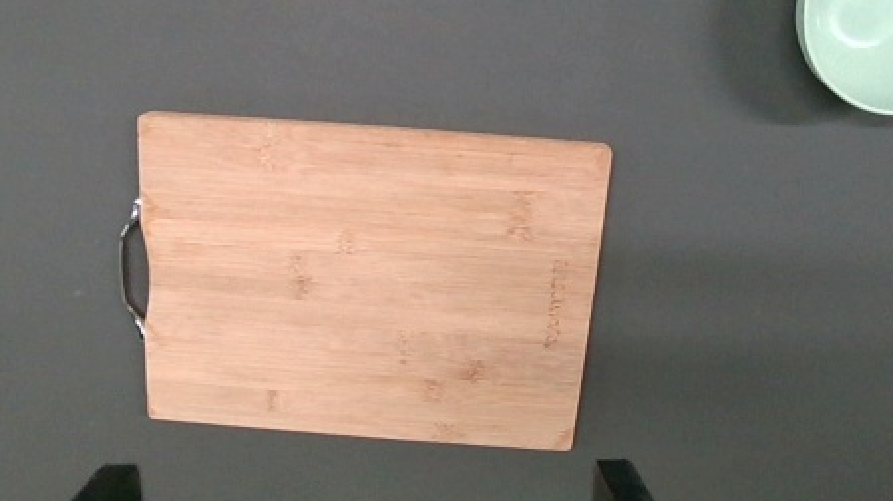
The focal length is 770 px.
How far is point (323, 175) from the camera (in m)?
0.54
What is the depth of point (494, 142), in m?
0.53
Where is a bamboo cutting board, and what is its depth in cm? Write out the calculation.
Pixel: (372, 283)
Opposite edges: (147, 265), (593, 298)
Span in the image = √((593 - 147)² + (298 - 265)²) = 447 px
Actual span ≈ 32.7 cm
Depth = focal length · actual span / span in the image = 770 · 32.7 / 447 = 56.3 cm
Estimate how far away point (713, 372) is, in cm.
58.5
